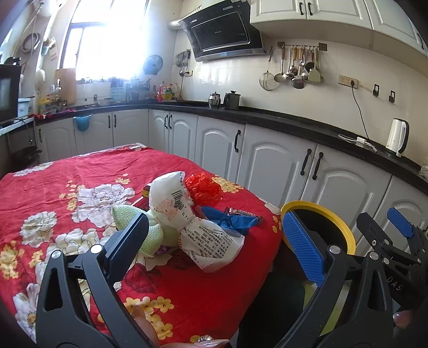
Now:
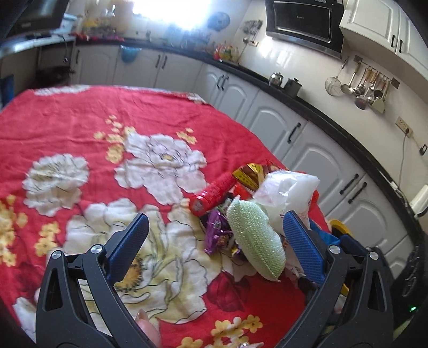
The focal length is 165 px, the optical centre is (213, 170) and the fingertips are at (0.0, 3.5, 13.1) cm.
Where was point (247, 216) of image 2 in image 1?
[120, 214]
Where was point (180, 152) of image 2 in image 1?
[116, 193]
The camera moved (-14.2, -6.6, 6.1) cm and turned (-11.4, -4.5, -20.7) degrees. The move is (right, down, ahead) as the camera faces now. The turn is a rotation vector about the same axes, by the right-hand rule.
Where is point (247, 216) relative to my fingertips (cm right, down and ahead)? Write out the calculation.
In image 1: (120, 214)
Lens distortion: too large to triangulate
Depth by eye ≈ 13.2 cm
Right of the camera = (x - centre x) × depth / focal length = (247 - 213) × 13.2 / 165 = 2.7 cm
Down from the camera = (y - centre y) × depth / focal length = (216 - 170) × 13.2 / 165 = 3.7 cm
From the fingertips = (right, down, depth) - fingertips = (2.7, 3.7, 13.2) - (0.0, 3.5, 13.1) = (2.7, 0.2, 0.1) cm
Between the fingers? maybe
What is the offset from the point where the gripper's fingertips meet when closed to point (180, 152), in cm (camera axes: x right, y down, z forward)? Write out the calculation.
In image 1: (116, 193)
Lens distortion: too large to triangulate
Depth by eye ≈ 30.3 cm
Right of the camera ≈ -6.2 cm
Down from the camera ≈ -3.2 cm
From the fingertips = (right, down, depth) - fingertips = (-6.2, -3.2, 30.3) - (0.0, 3.5, 13.1) = (-6.2, -6.7, 17.2) cm
Between the fingers? no
